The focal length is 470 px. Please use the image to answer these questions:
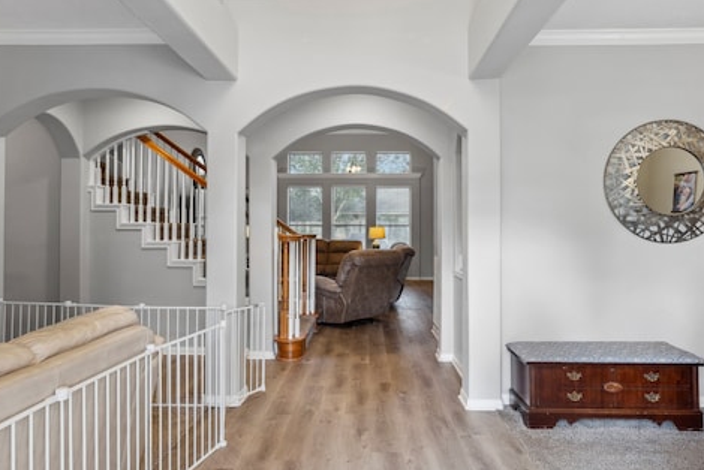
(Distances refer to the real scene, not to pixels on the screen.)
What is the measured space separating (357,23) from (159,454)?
296cm

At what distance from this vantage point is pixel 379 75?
3.30 m

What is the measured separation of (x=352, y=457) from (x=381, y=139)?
9.58 m

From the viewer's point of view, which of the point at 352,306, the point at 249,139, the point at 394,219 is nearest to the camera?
the point at 249,139

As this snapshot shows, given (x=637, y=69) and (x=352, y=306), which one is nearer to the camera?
(x=637, y=69)

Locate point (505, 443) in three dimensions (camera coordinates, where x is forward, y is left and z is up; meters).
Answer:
(2.67, -0.89, -1.20)

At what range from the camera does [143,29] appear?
10.9 feet

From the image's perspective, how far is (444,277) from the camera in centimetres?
475

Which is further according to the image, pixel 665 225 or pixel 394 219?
pixel 394 219

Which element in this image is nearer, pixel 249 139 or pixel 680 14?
pixel 680 14

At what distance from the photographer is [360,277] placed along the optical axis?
5.92m

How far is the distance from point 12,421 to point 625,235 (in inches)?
141

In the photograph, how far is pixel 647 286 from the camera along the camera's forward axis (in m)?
3.31

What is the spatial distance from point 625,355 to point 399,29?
2.64 metres

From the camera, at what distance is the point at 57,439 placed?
1.62 meters

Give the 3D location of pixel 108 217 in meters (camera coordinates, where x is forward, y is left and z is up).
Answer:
(4.96, 2.53, 0.18)

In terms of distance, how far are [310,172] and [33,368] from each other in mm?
10085

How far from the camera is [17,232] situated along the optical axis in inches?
181

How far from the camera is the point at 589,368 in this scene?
9.54 feet

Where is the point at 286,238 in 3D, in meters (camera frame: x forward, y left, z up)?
(4.65, 0.64, -0.04)

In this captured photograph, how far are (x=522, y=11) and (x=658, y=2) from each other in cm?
131

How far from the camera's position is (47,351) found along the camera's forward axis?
166 cm

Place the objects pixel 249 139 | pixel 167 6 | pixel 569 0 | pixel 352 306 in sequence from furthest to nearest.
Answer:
pixel 352 306 > pixel 249 139 > pixel 569 0 > pixel 167 6
